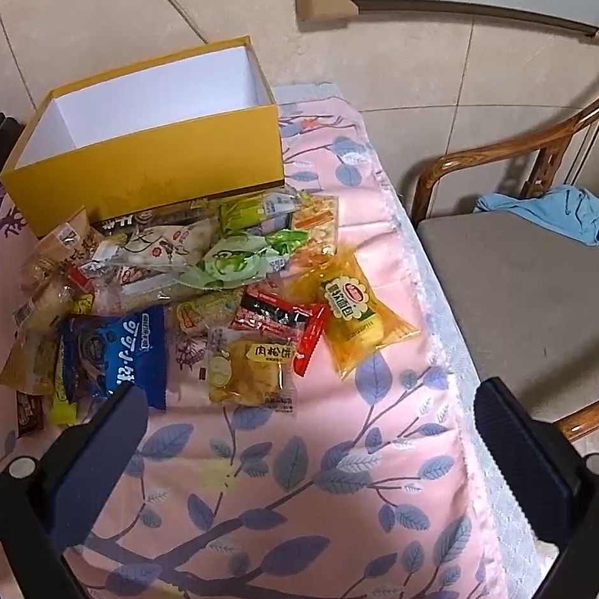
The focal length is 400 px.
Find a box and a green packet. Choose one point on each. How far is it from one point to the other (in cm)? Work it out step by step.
Box: pixel (186, 124), depth ≈ 35.1 cm
Green packet: pixel (240, 258), depth ≈ 33.8 cm
Gap in the image plane ≈ 14.3 cm
Depth gap = 35.1 - 33.8 = 1.3 cm
Distance = √(gap in the image plane² + depth gap²) = √(14.3² + 1.3²) = 14.4 cm
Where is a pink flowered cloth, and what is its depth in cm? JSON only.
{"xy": [329, 539], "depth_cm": 24.5}
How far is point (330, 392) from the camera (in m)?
0.316
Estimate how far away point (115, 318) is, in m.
0.329
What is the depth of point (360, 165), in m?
0.472
